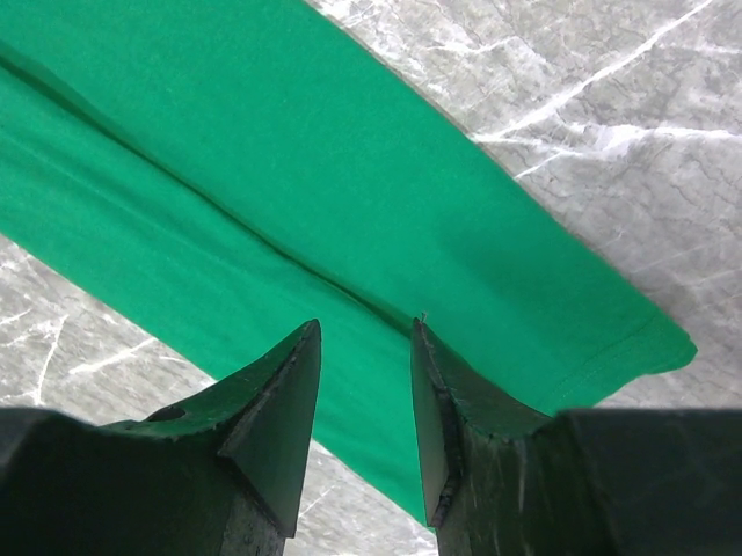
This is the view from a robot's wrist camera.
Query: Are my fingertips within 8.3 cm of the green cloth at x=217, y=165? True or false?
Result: false
